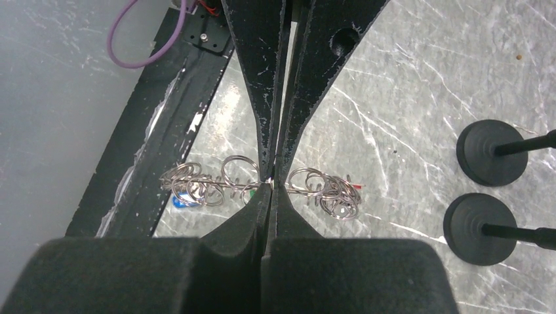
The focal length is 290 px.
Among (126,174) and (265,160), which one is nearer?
(265,160)

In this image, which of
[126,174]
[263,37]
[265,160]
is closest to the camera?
[263,37]

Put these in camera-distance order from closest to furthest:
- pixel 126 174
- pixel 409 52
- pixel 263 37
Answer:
pixel 263 37 → pixel 126 174 → pixel 409 52

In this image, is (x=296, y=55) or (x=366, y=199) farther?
(x=366, y=199)

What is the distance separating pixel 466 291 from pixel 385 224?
0.520ft

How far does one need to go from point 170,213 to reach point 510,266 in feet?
1.74

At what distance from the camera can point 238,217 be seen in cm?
9.7

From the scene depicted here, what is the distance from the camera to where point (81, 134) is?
438 mm

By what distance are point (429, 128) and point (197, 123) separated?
37.8 centimetres

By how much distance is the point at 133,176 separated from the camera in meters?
0.43

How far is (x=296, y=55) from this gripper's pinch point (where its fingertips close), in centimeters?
7.7

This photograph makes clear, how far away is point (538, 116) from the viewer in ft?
1.56

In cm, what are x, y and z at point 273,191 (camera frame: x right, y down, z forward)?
(-0.5, 1.7, 13.0)

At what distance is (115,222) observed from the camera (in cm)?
42.0

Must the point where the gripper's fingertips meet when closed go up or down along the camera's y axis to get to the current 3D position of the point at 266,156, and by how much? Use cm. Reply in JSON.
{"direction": "up", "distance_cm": 1.8}

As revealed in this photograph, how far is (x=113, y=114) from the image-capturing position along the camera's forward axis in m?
0.44

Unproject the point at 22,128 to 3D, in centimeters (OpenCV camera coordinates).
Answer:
(-40.4, -4.2, 43.6)

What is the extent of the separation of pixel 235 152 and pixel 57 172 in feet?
0.89

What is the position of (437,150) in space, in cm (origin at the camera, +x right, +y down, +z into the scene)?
(25.1, -0.9, 46.0)

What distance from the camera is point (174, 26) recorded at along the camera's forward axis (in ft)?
1.53

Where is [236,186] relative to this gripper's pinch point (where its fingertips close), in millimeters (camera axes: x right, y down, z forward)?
(-66, 29, 286)

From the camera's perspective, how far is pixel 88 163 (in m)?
0.43

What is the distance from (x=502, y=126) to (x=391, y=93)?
0.18 metres

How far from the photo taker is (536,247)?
443 millimetres

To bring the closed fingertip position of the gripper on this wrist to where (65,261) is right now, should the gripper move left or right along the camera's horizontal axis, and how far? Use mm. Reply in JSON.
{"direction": "left", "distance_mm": 19}

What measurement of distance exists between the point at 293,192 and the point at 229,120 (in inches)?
6.02

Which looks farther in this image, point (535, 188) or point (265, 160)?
point (535, 188)
